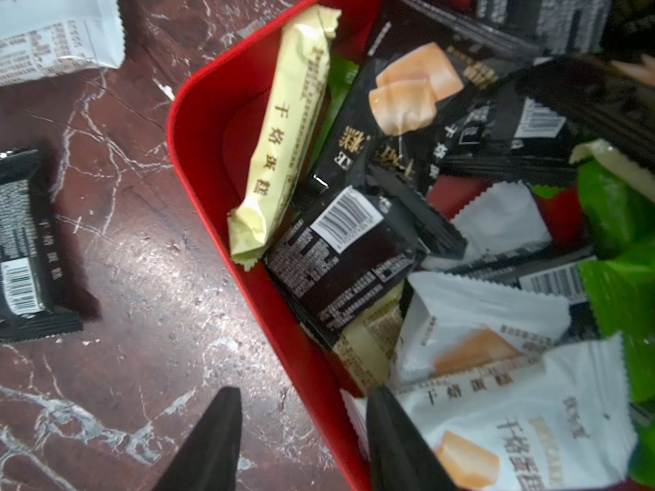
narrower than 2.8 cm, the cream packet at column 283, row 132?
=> Yes.
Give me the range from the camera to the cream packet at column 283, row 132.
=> 10.3 cm.
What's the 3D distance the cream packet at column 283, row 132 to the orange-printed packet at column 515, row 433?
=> 11.7 cm.
